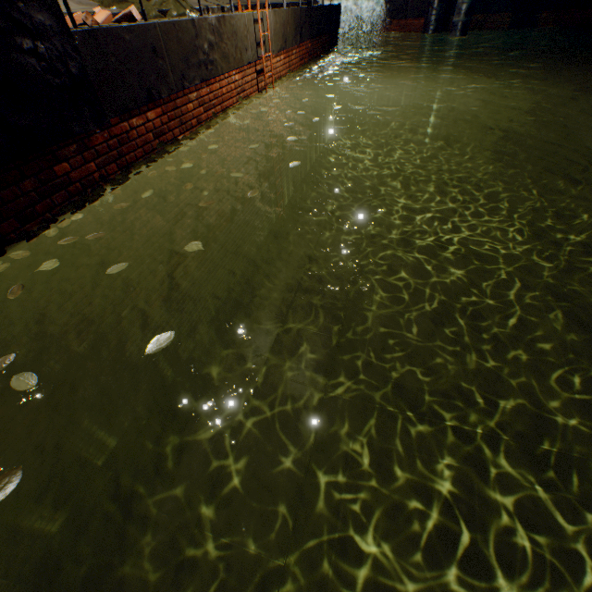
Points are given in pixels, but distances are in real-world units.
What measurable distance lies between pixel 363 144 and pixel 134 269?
13795 millimetres

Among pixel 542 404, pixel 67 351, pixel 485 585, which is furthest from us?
pixel 542 404

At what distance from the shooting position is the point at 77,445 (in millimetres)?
3576

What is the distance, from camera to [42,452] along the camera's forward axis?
3.17 metres

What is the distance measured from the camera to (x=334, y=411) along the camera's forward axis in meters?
5.32

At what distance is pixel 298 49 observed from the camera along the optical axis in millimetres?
7832

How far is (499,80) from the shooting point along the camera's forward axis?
14.7 metres

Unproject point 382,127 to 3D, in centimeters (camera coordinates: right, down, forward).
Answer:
(475, -927, 1625)

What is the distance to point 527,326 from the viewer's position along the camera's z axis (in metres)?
6.64

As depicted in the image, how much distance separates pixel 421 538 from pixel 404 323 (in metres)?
3.98

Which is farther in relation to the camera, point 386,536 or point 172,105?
point 386,536

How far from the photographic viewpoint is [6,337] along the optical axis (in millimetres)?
2680

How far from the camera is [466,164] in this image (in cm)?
1315

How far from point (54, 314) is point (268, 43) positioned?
6.44 meters

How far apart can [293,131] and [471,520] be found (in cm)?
942

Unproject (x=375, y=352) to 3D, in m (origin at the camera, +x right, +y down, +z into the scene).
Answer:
(1.68, 1.21, 6.29)

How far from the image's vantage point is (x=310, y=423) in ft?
16.7

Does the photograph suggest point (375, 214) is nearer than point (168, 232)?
No

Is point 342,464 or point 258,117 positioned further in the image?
point 258,117

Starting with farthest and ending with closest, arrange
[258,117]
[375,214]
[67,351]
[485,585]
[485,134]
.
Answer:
[485,134] > [375,214] > [258,117] > [485,585] > [67,351]

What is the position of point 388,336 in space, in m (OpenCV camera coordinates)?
(2.06, 0.90, 6.63)

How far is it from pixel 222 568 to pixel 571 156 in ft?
53.1

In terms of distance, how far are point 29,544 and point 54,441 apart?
3.59 ft
